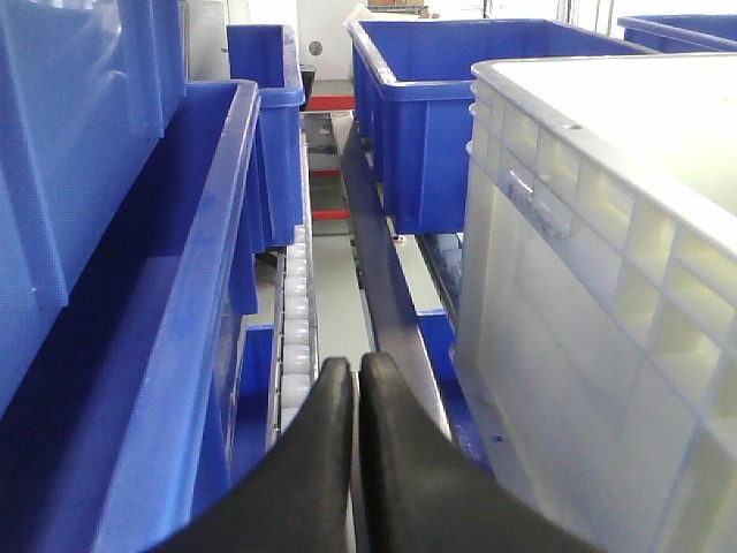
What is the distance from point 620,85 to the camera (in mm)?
380

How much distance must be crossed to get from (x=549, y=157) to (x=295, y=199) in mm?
387

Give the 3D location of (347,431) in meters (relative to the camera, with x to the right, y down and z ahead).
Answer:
(-0.001, 0.029, 0.091)

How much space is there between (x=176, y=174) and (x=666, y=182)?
18.22 inches

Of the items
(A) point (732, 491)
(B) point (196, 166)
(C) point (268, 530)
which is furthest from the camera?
(B) point (196, 166)

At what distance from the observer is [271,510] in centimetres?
6.5

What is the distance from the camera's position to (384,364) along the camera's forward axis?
108 mm

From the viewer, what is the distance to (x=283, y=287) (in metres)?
0.551

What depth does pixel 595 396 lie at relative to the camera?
0.246 meters

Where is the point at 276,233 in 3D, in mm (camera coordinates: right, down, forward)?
(-82, -20, 594)

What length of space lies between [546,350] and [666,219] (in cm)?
13.0

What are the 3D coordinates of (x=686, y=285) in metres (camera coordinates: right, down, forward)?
(0.098, 0.010, 0.170)

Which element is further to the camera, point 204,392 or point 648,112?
point 648,112

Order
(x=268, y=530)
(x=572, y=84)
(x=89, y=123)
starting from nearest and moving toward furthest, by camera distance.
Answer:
(x=268, y=530) < (x=89, y=123) < (x=572, y=84)

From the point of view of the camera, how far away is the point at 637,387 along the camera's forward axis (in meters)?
0.210

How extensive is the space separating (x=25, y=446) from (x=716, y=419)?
371mm

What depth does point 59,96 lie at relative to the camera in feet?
0.774

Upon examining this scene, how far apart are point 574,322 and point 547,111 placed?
9.5cm

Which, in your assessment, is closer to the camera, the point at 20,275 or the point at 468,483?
the point at 468,483

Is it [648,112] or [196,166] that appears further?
[196,166]

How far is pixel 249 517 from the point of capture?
0.064 m

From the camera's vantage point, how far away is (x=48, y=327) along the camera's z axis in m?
0.214

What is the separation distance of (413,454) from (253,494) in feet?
0.074
